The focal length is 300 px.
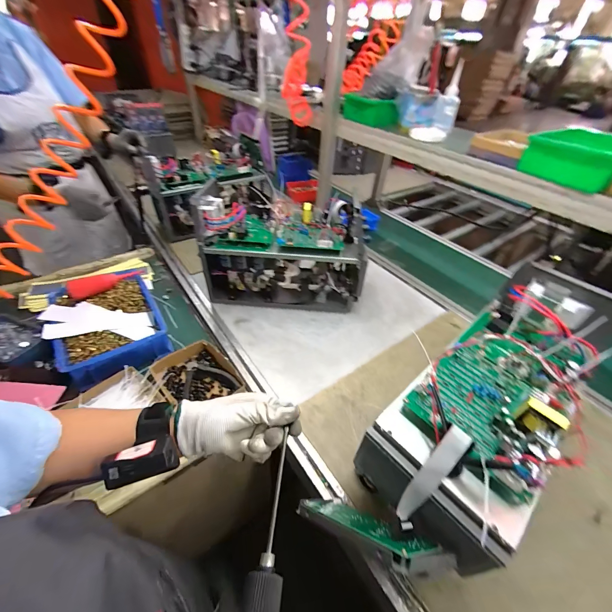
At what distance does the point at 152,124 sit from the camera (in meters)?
1.477

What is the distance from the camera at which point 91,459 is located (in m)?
0.312

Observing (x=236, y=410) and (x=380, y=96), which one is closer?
(x=236, y=410)

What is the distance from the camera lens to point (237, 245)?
0.776 m

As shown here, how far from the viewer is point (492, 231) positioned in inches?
57.11

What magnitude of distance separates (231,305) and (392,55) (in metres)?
0.955

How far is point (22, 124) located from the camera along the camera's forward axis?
83.3 centimetres

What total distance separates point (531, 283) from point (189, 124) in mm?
2220

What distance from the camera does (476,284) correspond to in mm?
1082

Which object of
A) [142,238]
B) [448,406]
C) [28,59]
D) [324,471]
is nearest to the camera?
[448,406]

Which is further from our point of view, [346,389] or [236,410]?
[346,389]

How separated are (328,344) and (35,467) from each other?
617 mm

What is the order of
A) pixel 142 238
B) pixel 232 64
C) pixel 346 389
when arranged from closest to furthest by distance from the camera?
pixel 346 389
pixel 142 238
pixel 232 64

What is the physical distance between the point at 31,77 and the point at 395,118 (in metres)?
1.087

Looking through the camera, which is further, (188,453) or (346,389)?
(346,389)

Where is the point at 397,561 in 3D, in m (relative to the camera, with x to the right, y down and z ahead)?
(0.101, 0.283, 0.327)

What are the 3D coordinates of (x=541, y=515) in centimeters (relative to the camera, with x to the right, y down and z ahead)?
(41.4, 36.9, 52.0)

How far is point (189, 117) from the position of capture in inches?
76.44

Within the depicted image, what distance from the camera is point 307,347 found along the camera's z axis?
0.799 metres

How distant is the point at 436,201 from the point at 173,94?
1683 millimetres

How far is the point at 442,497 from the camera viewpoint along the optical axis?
368mm

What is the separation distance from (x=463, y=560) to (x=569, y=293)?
487mm

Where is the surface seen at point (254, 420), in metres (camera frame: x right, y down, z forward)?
(-0.062, 0.136, 0.351)
